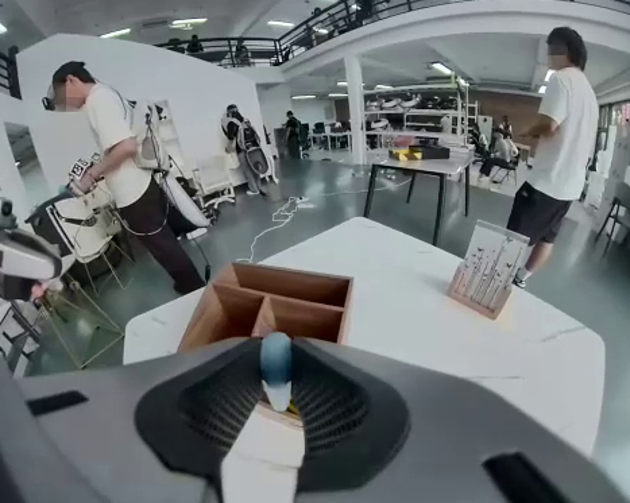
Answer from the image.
(1) What's the range from the camera to the box at (271, 304)?
Solution: 0.25 m
(2) Estimate the camera's range to the point at (227, 95).
Solution: 2.87 m
(3) How far is the point at (382, 228) from me, looking through this camera?
Solution: 0.58 m
(4) does the camera sit more than 8 m from the point at (265, 108)
Solution: Nope
(5) the depth at the point at (198, 363)?
Solution: 0.07 m
(6) Which would the camera see as farther away: the point at (259, 58) or the point at (251, 297)?
Solution: The point at (259, 58)
(7) Between the box at (271, 304) and the point at (251, 297), what's the distance?
Solution: 0.03 m
